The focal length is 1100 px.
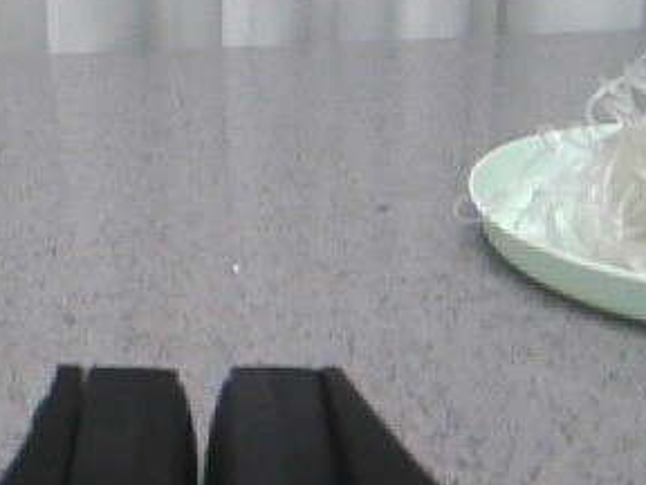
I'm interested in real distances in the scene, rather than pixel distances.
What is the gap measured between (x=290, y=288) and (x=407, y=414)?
9.2 centimetres

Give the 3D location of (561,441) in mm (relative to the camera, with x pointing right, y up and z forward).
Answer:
(65, -54, 315)

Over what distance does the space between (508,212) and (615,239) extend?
83 millimetres

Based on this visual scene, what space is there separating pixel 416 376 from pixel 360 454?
0.827 feet

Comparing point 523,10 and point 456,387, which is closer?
point 456,387

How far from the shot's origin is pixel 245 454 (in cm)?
10.0

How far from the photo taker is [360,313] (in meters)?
0.385

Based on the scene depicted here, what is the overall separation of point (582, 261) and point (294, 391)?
275mm

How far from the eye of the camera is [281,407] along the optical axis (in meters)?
0.108

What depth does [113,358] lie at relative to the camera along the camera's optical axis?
35.4cm

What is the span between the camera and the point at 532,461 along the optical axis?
0.306 meters

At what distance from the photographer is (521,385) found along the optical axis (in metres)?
0.342

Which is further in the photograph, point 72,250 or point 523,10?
point 523,10

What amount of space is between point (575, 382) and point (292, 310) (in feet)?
0.319

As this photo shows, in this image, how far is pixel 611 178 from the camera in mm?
376

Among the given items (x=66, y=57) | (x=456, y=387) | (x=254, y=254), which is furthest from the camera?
(x=66, y=57)

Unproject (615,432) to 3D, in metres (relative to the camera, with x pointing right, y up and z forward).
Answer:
(0.080, -0.052, 0.319)

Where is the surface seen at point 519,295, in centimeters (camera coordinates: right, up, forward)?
(6.9, -1.8, 40.1)

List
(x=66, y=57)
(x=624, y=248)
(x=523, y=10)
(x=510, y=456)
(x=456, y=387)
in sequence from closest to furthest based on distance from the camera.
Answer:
(x=510, y=456) → (x=456, y=387) → (x=624, y=248) → (x=66, y=57) → (x=523, y=10)

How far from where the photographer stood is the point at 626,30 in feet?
2.683

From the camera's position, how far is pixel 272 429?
0.344 feet

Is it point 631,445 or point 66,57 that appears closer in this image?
point 631,445

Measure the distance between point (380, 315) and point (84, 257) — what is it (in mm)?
123
